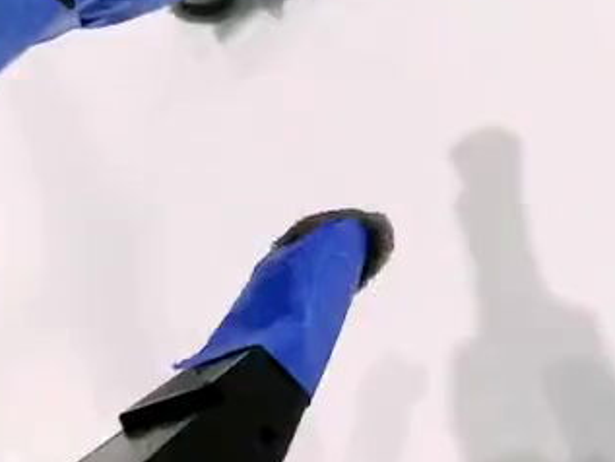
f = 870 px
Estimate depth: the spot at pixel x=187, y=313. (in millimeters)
About 284 mm

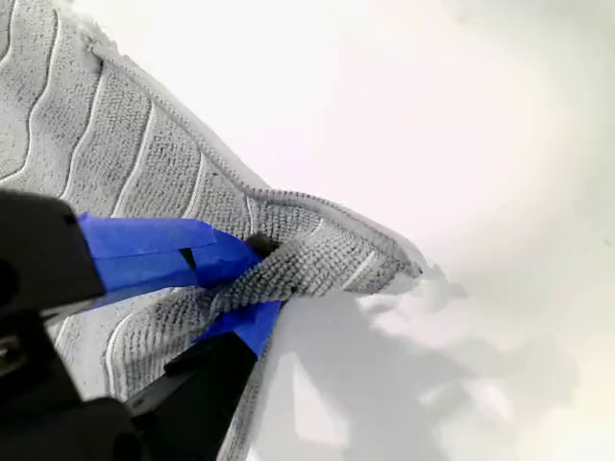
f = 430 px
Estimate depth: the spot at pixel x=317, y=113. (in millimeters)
About 147 mm

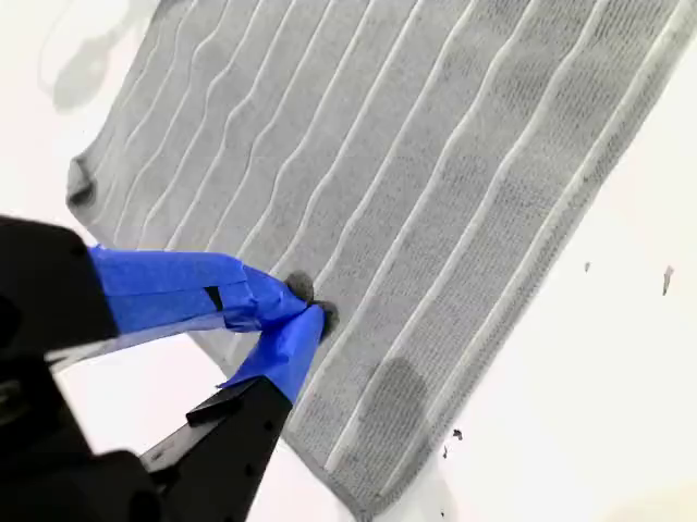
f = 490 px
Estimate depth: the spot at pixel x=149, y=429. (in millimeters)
About 263 mm

